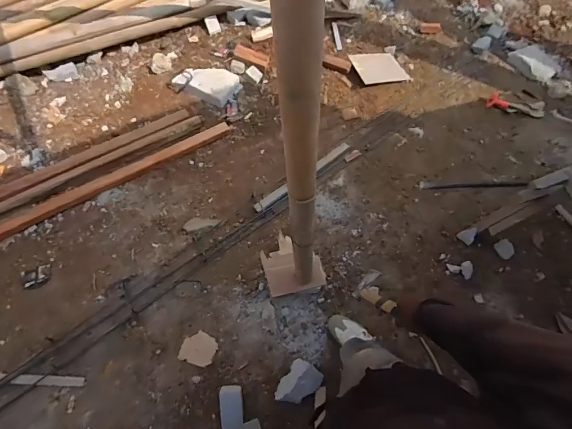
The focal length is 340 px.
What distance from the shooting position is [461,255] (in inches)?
59.92

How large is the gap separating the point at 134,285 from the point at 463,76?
216.0cm

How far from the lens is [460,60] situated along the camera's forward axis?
221.3 cm

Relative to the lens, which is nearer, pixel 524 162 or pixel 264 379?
pixel 264 379

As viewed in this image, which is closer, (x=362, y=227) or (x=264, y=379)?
(x=264, y=379)

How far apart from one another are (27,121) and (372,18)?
2276mm

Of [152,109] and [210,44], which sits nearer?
[152,109]

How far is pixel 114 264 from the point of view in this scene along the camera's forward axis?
1.57 meters

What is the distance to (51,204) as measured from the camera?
68.23 inches

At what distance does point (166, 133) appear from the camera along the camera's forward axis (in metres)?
1.85

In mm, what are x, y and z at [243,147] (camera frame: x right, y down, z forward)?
(-231, -365, 1866)

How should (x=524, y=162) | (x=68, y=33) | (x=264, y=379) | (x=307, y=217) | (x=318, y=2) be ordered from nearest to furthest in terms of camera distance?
(x=318, y=2) → (x=307, y=217) → (x=264, y=379) → (x=524, y=162) → (x=68, y=33)

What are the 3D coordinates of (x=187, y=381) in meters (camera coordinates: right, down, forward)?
(-0.383, 0.653, 1.341)

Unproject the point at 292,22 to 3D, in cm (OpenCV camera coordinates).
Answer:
(0.8, -22.7, 40.7)

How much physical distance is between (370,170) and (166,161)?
3.426 feet

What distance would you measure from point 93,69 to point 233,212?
4.348ft

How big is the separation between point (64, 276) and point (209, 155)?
0.89 metres

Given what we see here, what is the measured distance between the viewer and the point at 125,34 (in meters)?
2.16

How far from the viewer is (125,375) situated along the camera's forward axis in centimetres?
136.9

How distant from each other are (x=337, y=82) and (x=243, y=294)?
1.35 meters

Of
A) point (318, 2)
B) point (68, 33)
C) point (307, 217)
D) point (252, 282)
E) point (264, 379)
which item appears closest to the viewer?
point (318, 2)

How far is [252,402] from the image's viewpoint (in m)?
1.29

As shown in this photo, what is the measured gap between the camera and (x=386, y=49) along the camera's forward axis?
215.8cm
